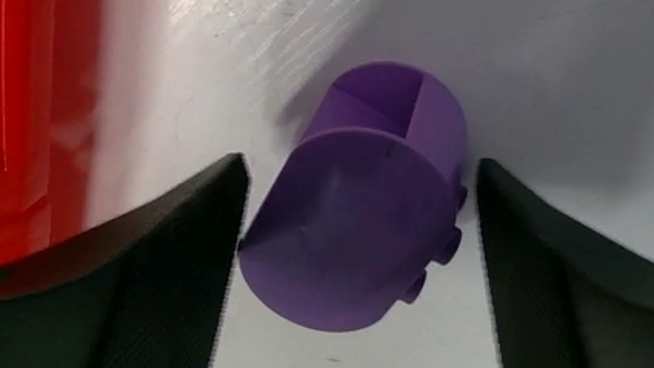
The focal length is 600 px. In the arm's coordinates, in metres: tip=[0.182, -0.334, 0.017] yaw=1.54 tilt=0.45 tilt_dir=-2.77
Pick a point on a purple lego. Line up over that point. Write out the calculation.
Purple lego: pixel (351, 222)
Where the gripper would land: (358, 166)
Error right in the image ≈ 0.004 m
Error up in the image ≈ 0.002 m
Image right, in the arm's axes = (cos(yaw), sin(yaw)) = (cos(1.54), sin(1.54)) = (0.031, 1.000)
Image up, in the arm's axes = (-sin(yaw), cos(yaw)) = (-1.000, 0.031)
Move = error right × image right + error up × image up = 0.004 × (0.031, 1.000) + 0.002 × (-1.000, 0.031) = (-0.002, 0.004) m
Target = tip + move = (0.182, -0.334) + (-0.002, 0.004) = (0.180, -0.330) m
Length of the move = √((-0.002)² + 0.004²) = 0.004 m
Lined up before moving (within 0.02 m)? 0.004 < 0.02, so yes
